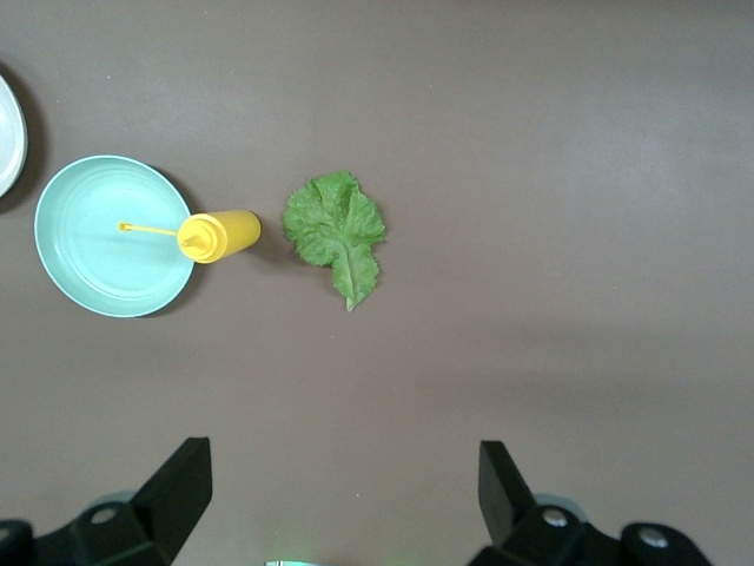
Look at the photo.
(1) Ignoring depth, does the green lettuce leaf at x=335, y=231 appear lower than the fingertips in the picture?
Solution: no
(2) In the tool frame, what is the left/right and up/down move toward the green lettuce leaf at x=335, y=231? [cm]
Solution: 4.1 centimeters to the left / 7.9 centimeters up
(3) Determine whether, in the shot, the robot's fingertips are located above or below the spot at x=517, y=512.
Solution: above
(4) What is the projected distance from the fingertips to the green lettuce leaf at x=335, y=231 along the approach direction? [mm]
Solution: 410 millimeters
